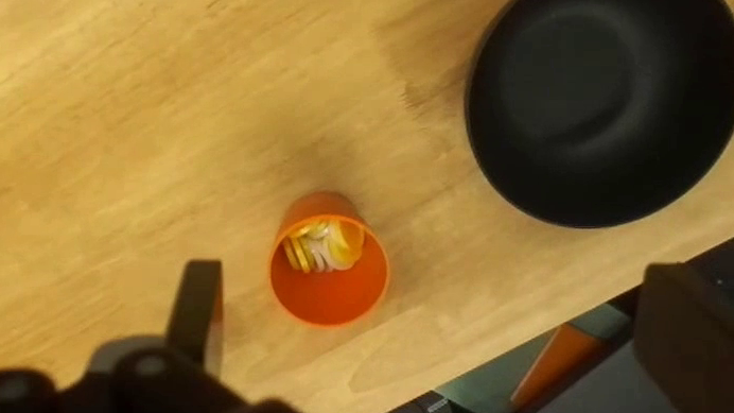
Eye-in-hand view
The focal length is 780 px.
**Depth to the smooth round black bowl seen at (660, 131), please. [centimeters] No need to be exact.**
55 centimeters from the camera.

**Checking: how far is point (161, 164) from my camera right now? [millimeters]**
I'd say 543 millimeters.

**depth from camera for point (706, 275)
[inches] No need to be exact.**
Looks like 61 inches.

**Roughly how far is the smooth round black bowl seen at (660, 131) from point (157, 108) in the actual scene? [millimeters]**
345 millimeters or so.

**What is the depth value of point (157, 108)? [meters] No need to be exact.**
About 0.53 meters from the camera.

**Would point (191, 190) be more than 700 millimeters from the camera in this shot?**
No

